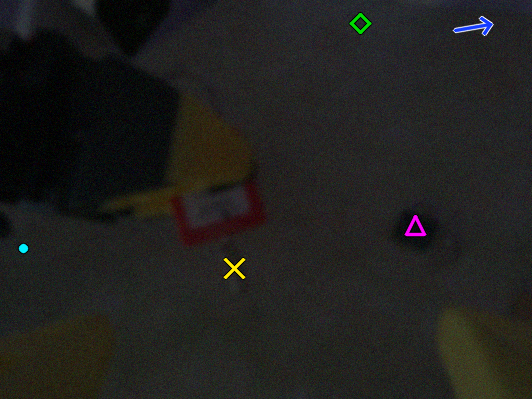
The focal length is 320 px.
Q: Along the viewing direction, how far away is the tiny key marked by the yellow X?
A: Close to 14.9 cm.
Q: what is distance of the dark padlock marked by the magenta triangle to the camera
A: The camera is 28.3 cm from the dark padlock marked by the magenta triangle.
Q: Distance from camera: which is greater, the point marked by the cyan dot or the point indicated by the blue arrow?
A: It's the point indicated by the blue arrow.
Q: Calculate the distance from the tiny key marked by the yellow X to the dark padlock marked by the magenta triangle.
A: ~19.7 cm
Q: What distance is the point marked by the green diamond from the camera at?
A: About 53.0 cm from the camera.
